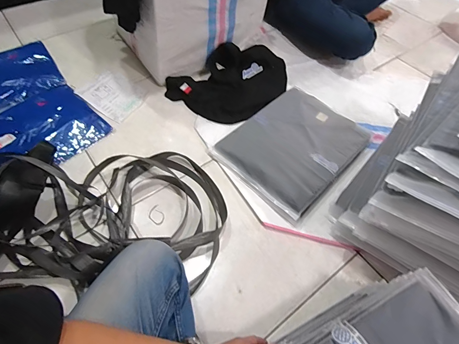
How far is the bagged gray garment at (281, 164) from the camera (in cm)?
86.0
